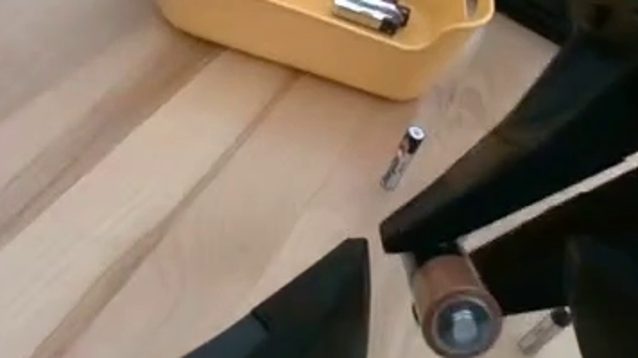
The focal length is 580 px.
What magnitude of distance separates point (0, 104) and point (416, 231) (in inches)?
9.67

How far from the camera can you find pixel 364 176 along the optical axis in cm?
32.9

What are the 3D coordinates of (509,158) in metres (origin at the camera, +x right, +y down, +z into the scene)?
(0.038, -0.004, 0.113)

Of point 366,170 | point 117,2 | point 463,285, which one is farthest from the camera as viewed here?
point 117,2

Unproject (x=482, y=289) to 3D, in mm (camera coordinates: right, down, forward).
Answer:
(30, 20, 102)

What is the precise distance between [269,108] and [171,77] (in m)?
0.06

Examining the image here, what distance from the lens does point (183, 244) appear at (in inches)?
10.77

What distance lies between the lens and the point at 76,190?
0.28 meters

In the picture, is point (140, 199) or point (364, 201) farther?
point (364, 201)

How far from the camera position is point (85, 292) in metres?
0.25

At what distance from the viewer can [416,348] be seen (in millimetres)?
271

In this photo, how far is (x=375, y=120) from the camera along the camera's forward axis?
36.0 centimetres

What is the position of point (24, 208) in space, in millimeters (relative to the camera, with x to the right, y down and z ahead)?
(-122, 12, 265)

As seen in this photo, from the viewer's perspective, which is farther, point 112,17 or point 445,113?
point 445,113

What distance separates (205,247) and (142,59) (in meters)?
0.12

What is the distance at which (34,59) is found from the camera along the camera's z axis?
0.32 metres

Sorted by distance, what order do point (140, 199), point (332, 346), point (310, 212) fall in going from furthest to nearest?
point (310, 212)
point (140, 199)
point (332, 346)

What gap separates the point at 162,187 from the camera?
0.950 feet

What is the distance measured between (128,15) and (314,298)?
12.51 inches

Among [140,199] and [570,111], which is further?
[140,199]

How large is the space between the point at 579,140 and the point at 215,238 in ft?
0.66

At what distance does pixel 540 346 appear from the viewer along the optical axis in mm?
280

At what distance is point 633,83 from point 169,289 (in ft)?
0.68
